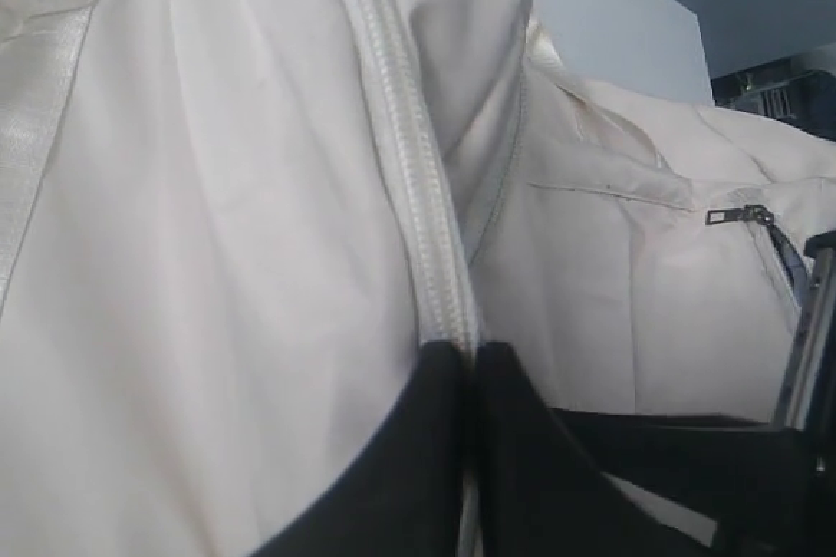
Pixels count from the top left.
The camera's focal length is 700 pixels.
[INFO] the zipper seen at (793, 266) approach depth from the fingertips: 25 cm
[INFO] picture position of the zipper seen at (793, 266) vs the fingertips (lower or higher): Higher
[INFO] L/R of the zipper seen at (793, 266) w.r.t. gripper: Right
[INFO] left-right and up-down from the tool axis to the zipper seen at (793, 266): Right by 18 cm, then down by 9 cm
